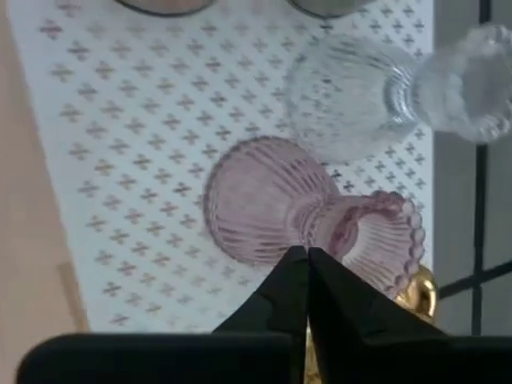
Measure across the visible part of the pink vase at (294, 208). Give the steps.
Physical size: about 10.8 cm
Edges: (205, 187), (423, 238)
Size in the image = sqrt((423 - 205)^2 + (238 - 187)^2) = 224 px
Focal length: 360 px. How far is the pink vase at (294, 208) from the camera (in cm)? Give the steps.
Depth = focal length * physical size / size in the image = 360 * 10.8 / 224 = 17.4 cm
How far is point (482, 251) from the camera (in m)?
1.851
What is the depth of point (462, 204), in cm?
173.4
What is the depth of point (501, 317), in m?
2.045
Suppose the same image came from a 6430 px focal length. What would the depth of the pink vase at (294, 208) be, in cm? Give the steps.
Depth = focal length * physical size / size in the image = 6430 * 10.8 / 224 = 310.0 cm
